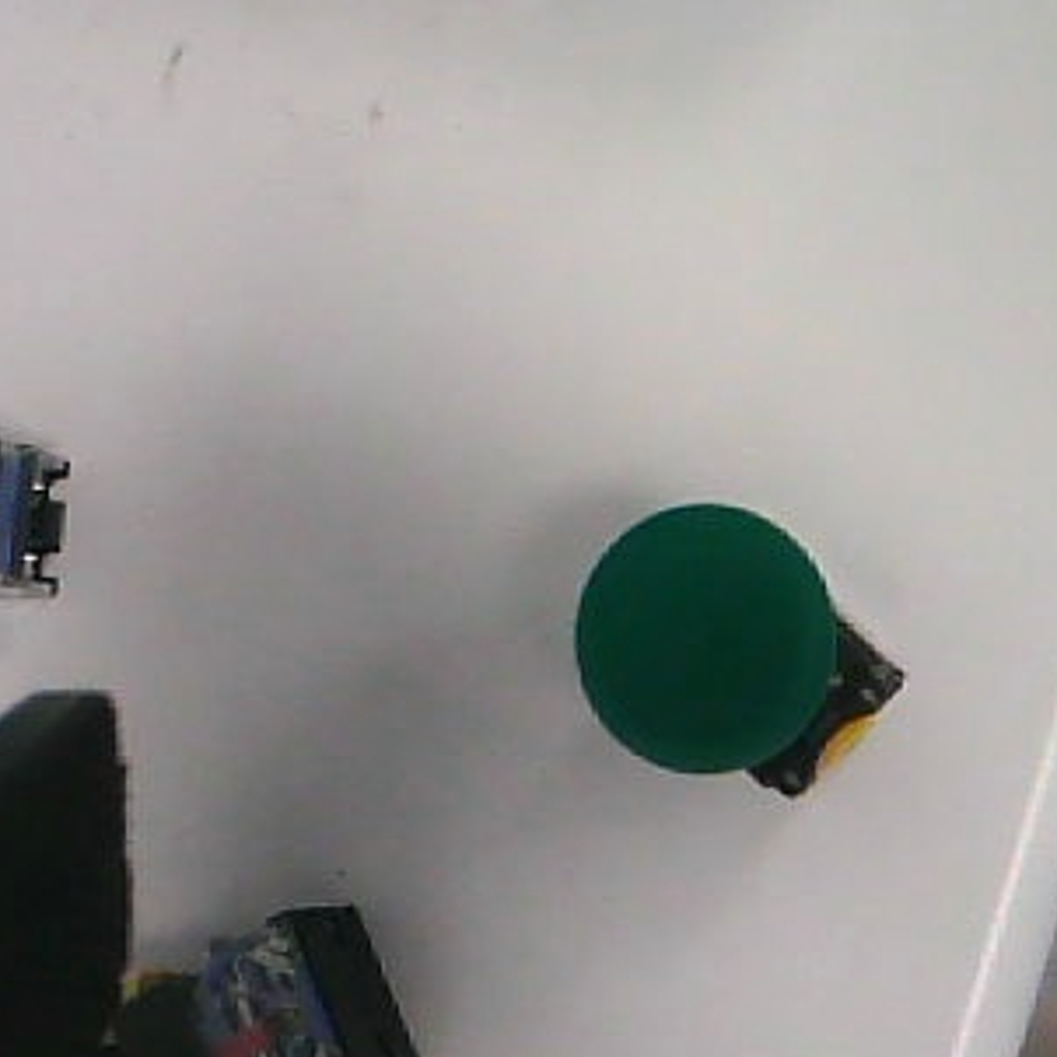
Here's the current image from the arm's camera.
Width-wise, the green-capped button comes in at 4 cm.
The green-capped button is at a depth of 24 cm.
